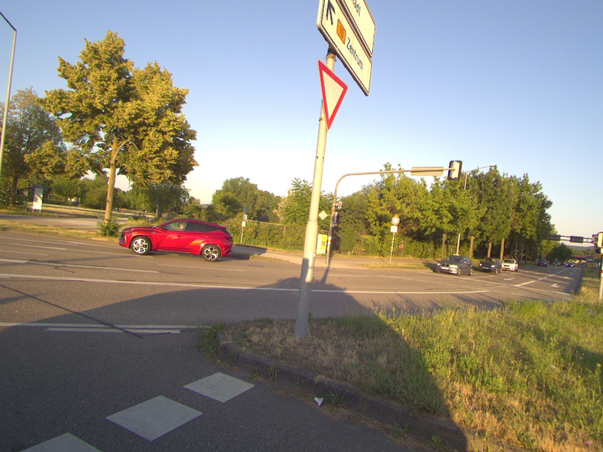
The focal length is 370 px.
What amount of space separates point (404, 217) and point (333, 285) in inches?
910

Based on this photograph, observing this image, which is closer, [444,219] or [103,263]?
[103,263]

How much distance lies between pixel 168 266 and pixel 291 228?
60.7 feet

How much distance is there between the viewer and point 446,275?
25.4 metres

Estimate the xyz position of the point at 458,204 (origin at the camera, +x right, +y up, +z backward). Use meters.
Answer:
(13.51, 1.79, -31.22)

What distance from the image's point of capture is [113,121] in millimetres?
19171

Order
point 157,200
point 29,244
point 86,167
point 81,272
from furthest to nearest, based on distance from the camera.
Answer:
point 157,200, point 86,167, point 29,244, point 81,272

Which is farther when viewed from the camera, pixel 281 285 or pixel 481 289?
pixel 481 289

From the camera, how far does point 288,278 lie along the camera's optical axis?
13289mm

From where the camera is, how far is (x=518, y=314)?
332 inches

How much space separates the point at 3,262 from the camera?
9389 mm

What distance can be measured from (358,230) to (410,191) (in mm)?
5721

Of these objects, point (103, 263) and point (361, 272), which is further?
point (361, 272)

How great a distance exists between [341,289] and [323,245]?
617 inches

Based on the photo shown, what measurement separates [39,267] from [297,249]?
2181cm

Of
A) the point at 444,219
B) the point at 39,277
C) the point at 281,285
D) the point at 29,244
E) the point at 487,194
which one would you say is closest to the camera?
the point at 39,277

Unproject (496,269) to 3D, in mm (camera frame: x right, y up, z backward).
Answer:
(18875, -4061, -34719)

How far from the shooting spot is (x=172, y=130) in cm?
1965

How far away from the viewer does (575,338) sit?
6.01 meters

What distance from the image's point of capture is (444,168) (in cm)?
1866

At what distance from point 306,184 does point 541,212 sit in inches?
1562

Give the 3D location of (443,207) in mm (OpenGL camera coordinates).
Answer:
(12656, 1562, -32551)

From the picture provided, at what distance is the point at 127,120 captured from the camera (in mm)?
18125
